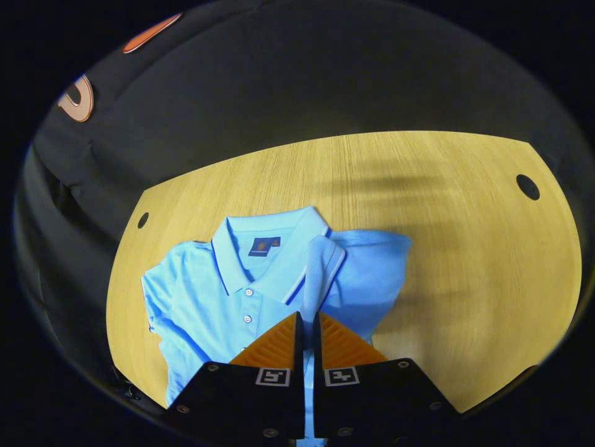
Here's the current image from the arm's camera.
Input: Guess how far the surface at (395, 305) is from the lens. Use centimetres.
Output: 15.4
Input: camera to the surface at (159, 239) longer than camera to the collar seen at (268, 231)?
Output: yes
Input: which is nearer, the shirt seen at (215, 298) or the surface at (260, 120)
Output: shirt seen at (215, 298)
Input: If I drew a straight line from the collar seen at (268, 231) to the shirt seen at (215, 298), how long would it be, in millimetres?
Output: 119
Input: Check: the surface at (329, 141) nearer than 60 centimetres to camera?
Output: yes
